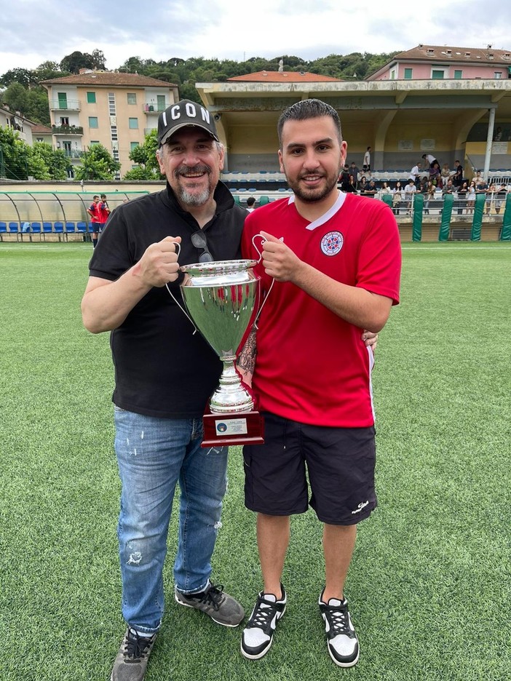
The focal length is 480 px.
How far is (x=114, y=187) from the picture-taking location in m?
23.6

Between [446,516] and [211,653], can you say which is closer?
[211,653]

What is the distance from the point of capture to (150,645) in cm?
182

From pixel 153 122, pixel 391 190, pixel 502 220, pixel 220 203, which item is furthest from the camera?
pixel 153 122

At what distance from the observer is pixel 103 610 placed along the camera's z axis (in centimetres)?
205

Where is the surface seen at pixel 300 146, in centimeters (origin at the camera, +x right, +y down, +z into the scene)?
(16, -67, 166)

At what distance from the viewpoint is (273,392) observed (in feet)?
6.04

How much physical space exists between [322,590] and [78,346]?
465cm

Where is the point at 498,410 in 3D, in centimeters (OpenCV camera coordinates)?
(200, 58, 395)

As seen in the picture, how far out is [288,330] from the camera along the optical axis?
177 centimetres

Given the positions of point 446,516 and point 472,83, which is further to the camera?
point 472,83

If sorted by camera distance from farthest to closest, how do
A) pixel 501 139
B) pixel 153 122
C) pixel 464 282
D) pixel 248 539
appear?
pixel 153 122 → pixel 501 139 → pixel 464 282 → pixel 248 539

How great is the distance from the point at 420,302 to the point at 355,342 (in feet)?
23.2

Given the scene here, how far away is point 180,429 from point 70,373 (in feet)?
11.8

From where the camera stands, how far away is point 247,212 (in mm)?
1954

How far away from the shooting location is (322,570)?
2305mm

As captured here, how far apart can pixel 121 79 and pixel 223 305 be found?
66.5 metres

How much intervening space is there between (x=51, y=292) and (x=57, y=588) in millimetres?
8223

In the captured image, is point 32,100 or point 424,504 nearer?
point 424,504

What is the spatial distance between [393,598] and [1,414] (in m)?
3.34

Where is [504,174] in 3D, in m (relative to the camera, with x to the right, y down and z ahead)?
(14.10, -9.39, 27.22)

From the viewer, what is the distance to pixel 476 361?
521 cm

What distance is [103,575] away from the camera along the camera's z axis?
2232mm
